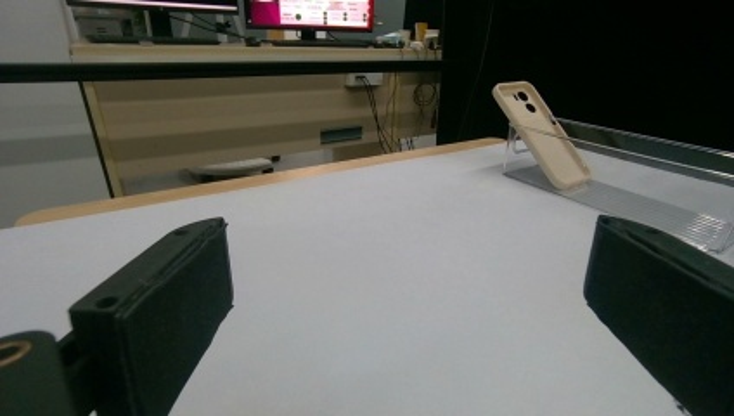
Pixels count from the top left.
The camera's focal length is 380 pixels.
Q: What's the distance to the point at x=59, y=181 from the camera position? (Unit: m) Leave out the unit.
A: 1.188
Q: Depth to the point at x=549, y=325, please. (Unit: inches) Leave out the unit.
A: 9.7
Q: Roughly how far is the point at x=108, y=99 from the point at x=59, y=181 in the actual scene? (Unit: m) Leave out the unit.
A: 0.302
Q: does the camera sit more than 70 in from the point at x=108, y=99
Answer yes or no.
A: No.
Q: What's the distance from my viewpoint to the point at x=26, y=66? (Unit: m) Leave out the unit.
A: 0.834
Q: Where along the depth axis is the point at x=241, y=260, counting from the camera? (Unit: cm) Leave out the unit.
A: 30.9
